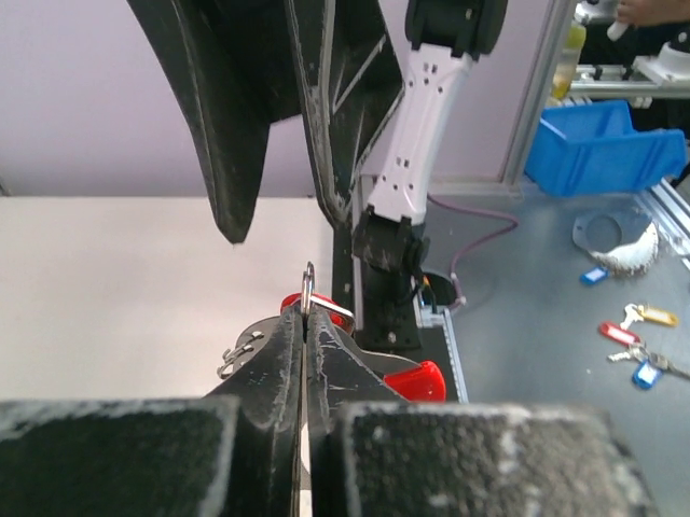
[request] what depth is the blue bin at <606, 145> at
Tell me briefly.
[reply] The camera is 31.2 inches from the blue bin at <606, 145>.
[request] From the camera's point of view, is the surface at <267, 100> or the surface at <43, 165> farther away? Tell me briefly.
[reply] The surface at <43, 165> lies farther out.
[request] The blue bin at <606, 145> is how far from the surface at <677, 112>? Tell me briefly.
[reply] That's roughly 26.0 inches.
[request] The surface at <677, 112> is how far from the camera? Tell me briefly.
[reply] Somewhere near 49.5 inches.
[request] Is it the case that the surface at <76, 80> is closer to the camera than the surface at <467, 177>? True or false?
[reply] true
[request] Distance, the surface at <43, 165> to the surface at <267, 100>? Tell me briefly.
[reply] Around 34.0 inches, point to point.
